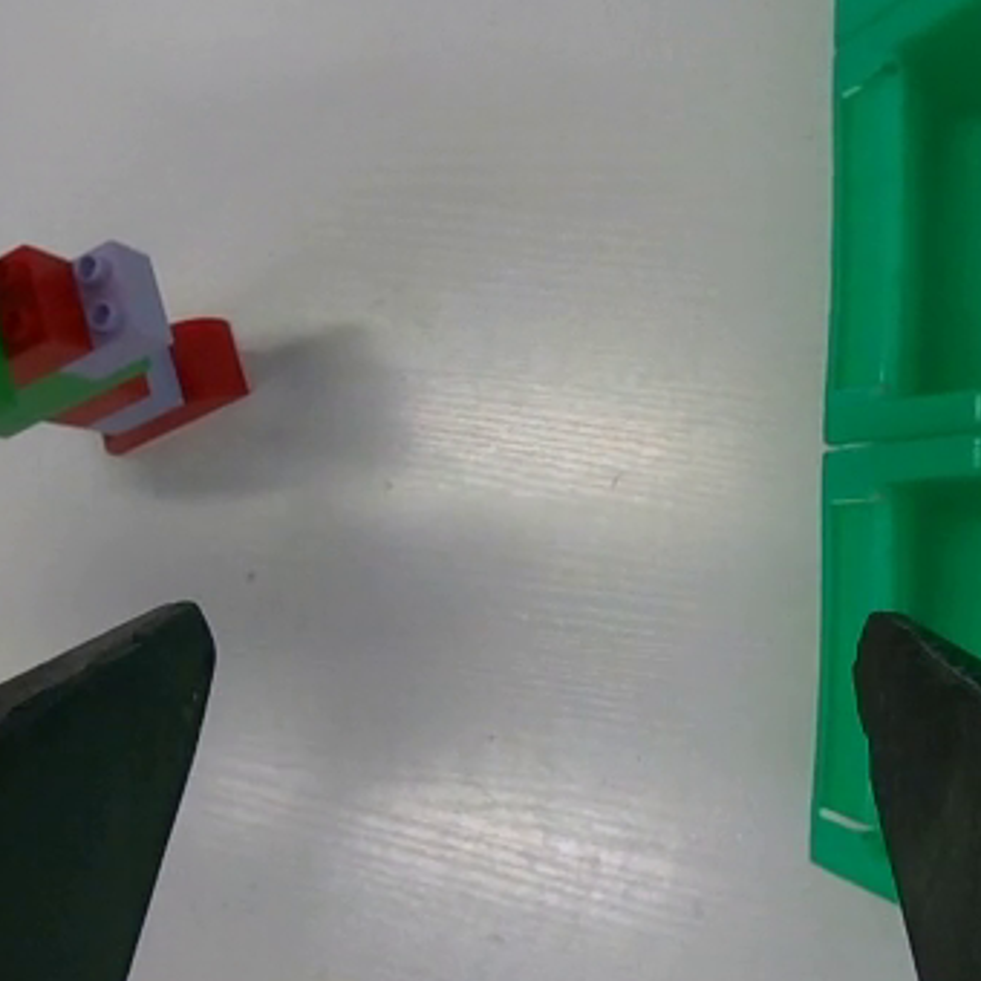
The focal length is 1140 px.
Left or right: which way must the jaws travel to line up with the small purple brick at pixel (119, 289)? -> Going by the photo, left.
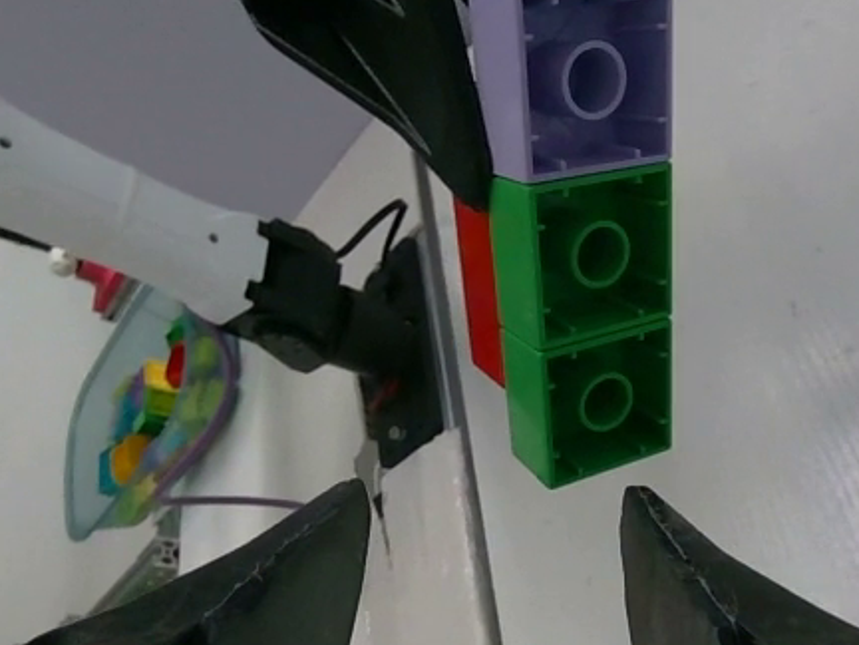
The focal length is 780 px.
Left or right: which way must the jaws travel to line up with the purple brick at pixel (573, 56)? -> Going by the photo, right.
